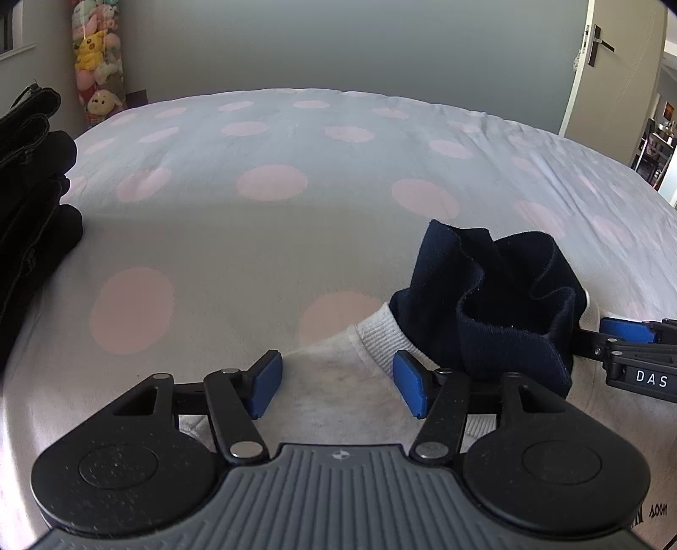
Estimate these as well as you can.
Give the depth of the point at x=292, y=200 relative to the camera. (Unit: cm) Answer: approximately 26.9 cm
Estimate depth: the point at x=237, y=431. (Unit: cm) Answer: approximately 6.7 cm
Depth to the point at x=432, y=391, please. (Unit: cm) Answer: approximately 9.6 cm
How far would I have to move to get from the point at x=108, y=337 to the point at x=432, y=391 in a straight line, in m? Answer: approximately 0.185 m
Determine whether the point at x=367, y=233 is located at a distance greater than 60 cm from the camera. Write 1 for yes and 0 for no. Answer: 0
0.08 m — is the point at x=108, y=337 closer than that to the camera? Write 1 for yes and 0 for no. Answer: 0
